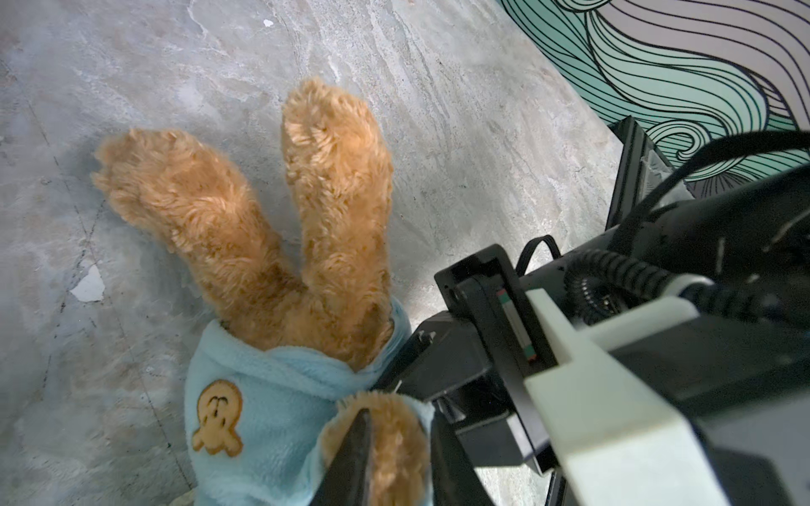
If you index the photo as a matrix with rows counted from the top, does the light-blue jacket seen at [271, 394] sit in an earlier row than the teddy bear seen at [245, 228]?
No

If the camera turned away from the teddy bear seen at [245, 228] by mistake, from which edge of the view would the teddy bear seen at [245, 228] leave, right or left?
Left

